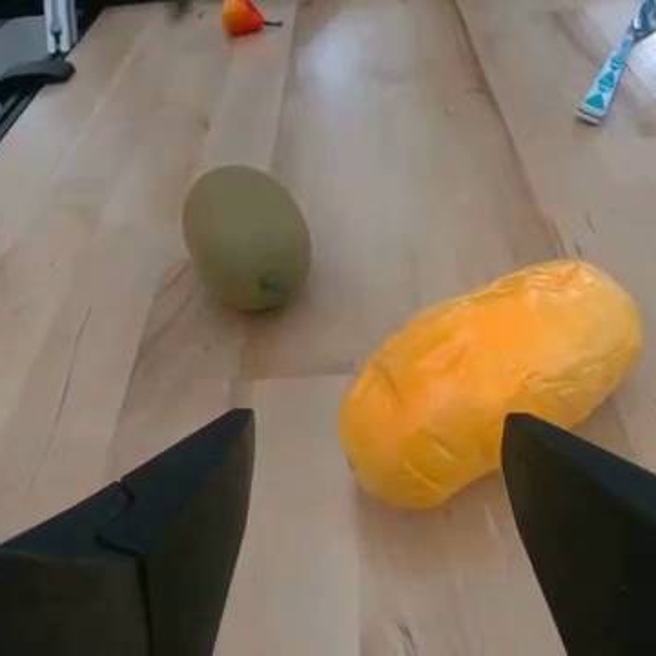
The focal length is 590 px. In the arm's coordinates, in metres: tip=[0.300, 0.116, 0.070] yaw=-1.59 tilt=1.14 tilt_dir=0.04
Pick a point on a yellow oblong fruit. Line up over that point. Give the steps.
Yellow oblong fruit: pixel (527, 347)
Going straight down, the gripper lands at: (406, 602)
Gap right in the image ≈ 0.040 m
Gap up in the image ≈ 0.052 m
Image right, in the arm's axes = (cos(yaw), sin(yaw)) = (cos(-1.59), sin(-1.59)) = (-0.019, -1.000)
Image up, in the arm's axes = (-sin(yaw), cos(yaw)) = (1.000, -0.019)
Move = gap right × image right + gap up × image up = 0.040 × (-0.019, -1.000) + 0.052 × (1.000, -0.019) = (0.051, -0.041) m
Target = tip + move = (0.300, 0.116) + (0.051, -0.041) = (0.351, 0.075) m
Distance to move = √(0.051² + (-0.041)²) = 0.065 m
Lined up before the move (within 0.02 m)? 0.065 ≥ 0.02, so no
